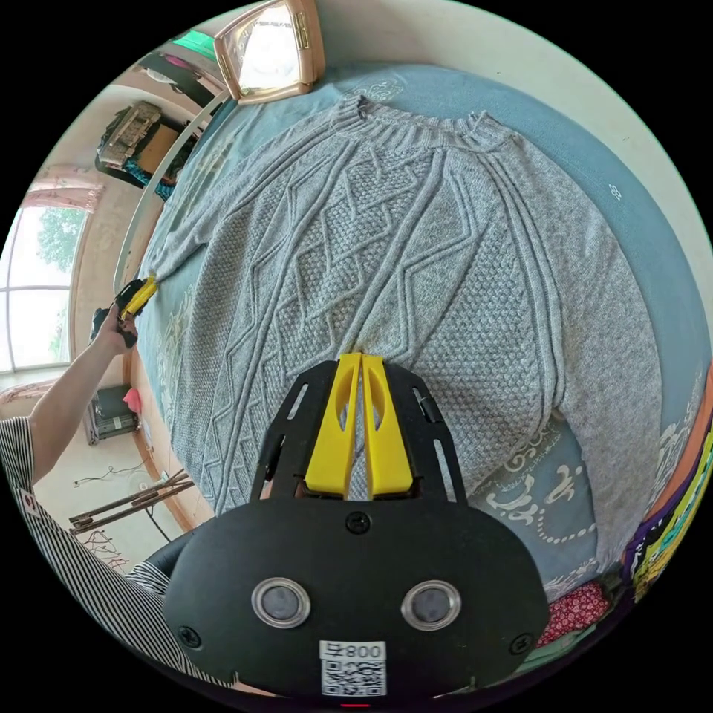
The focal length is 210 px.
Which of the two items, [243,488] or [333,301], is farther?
[243,488]

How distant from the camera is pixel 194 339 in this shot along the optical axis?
32.9 cm

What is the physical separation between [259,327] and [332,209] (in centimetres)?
19.3

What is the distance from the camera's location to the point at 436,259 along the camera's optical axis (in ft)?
0.635

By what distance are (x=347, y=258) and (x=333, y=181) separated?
0.132m

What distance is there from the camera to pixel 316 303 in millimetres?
245

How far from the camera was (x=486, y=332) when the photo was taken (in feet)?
0.601

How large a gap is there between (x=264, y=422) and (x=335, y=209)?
319 mm

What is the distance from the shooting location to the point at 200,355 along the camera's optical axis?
33.4 centimetres

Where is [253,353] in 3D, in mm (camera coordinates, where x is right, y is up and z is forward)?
(-157, 13, 288)

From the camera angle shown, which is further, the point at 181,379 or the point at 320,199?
the point at 181,379

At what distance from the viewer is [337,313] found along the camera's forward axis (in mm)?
237

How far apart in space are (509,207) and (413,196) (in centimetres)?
11.0

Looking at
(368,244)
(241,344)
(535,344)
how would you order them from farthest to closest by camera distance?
(241,344), (368,244), (535,344)

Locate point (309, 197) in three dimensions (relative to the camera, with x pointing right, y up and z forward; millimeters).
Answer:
(-71, 236, 238)

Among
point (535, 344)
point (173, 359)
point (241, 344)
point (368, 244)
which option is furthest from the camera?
point (173, 359)

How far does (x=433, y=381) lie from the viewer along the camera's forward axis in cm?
20.8

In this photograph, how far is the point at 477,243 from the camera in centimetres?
17.4

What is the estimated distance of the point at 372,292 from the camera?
0.725 feet

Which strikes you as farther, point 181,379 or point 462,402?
point 181,379

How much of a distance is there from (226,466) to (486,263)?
528 mm

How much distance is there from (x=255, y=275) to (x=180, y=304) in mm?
299

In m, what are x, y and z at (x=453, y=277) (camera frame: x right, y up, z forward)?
(0.097, 0.087, 0.190)
